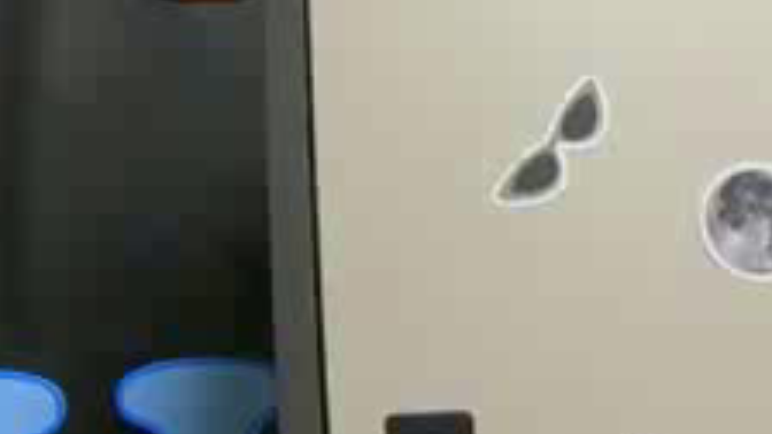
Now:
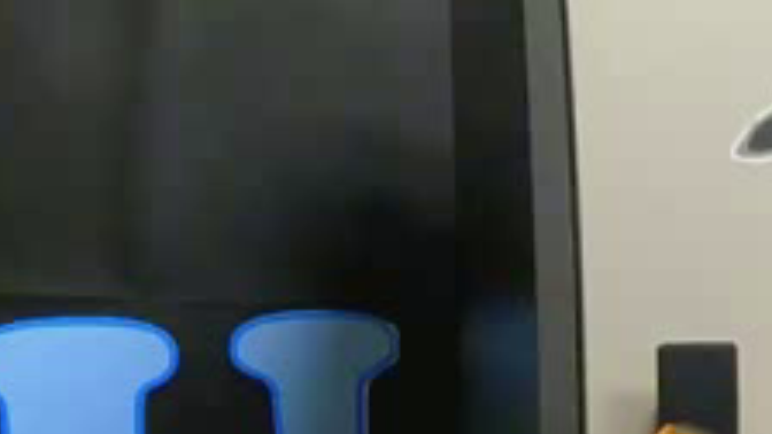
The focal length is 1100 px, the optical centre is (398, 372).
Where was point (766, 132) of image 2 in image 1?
[534, 171]
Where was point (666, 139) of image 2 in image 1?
[418, 184]
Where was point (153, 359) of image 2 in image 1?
[41, 411]
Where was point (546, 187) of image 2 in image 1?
[285, 244]
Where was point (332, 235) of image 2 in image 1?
[214, 282]
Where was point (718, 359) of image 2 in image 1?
[450, 430]
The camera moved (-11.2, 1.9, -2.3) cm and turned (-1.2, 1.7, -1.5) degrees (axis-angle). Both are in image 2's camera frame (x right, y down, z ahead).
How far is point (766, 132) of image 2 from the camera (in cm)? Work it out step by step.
In image 1: (534, 171)
Lens distortion: too large to triangulate
Depth by eye ≈ 42.9 cm
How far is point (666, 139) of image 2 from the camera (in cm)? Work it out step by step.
In image 1: (418, 184)
Lens distortion: too large to triangulate
Depth by eye ≈ 42.9 cm
